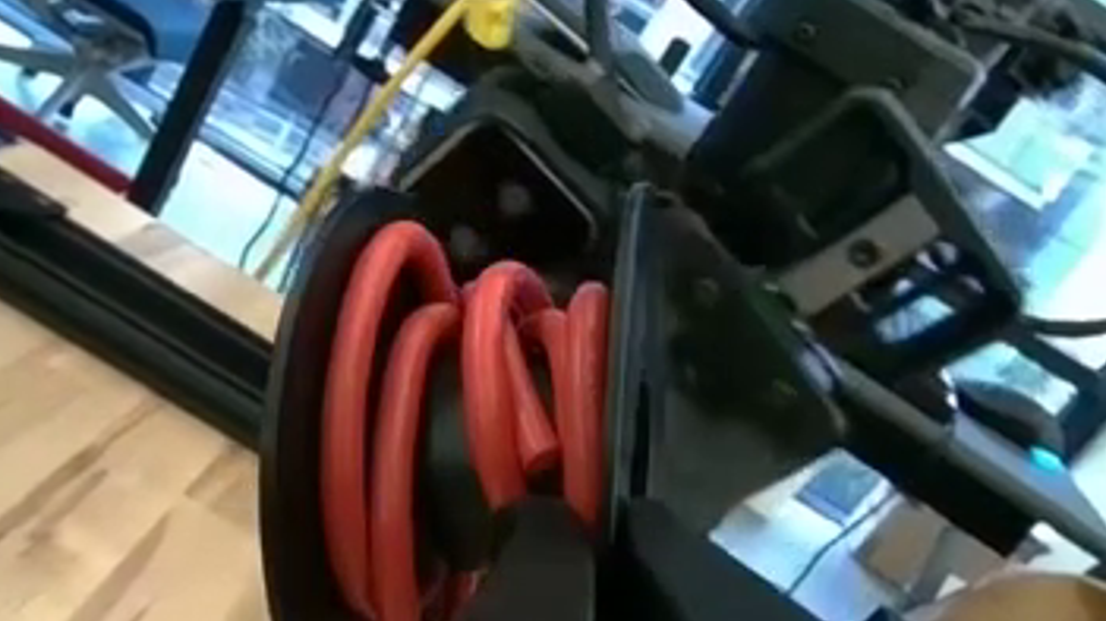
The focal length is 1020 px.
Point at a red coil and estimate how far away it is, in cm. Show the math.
Location: (499, 313)
Opposite edges: (322, 448), (599, 455)
Size in the image = sqrt((599 - 322)^2 + (455 - 448)^2) = 277 px
Physical size: about 2.9 cm
Depth = focal length * physical size / size in the image = 1020 * 2.9 / 277 = 10.7 cm
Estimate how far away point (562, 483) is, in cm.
10.7
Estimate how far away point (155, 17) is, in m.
2.645
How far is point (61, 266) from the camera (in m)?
0.512
